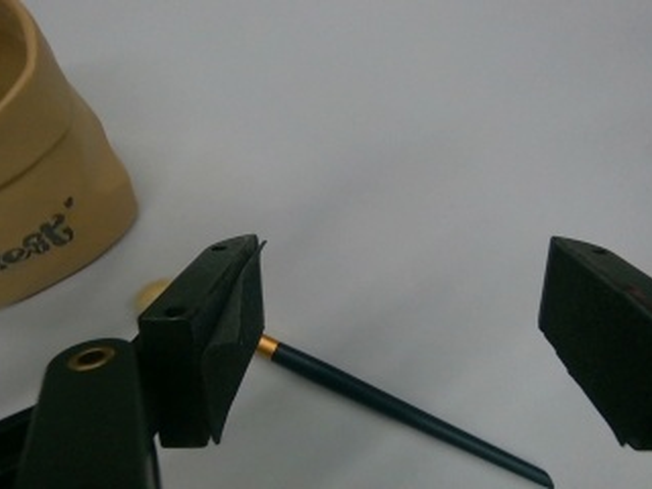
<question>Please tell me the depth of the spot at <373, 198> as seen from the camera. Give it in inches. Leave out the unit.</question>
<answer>7.7</answer>
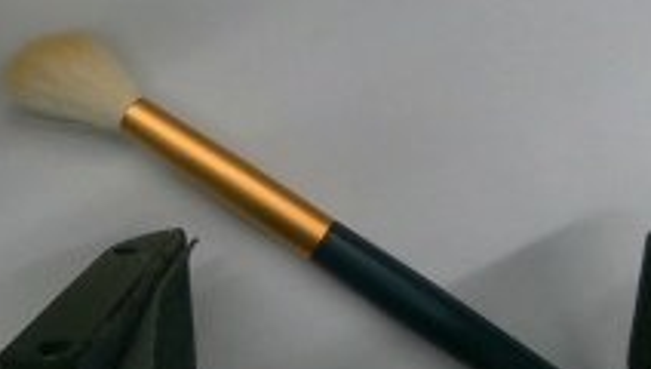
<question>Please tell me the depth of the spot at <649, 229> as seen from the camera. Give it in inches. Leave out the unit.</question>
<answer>4.4</answer>
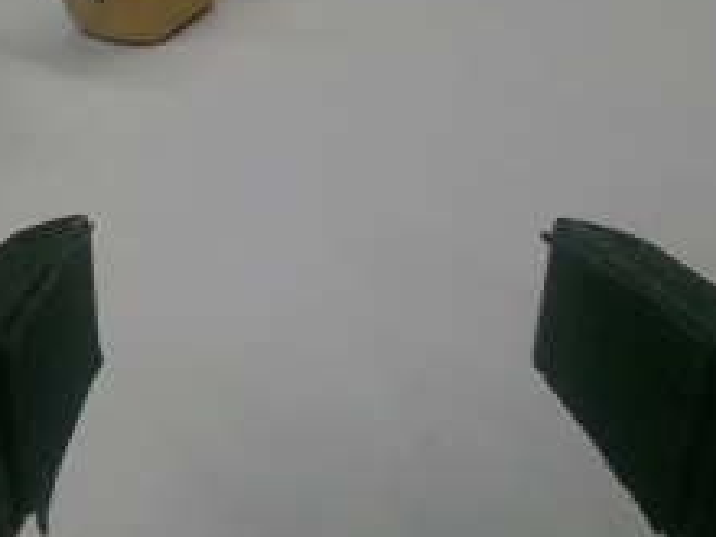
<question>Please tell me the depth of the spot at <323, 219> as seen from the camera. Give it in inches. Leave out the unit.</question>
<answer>9.5</answer>
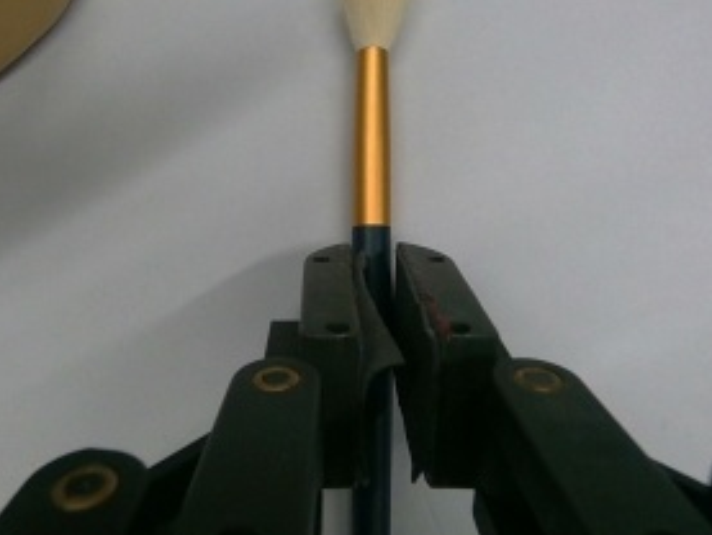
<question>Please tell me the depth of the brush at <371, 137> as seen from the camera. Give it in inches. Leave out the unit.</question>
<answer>4.2</answer>
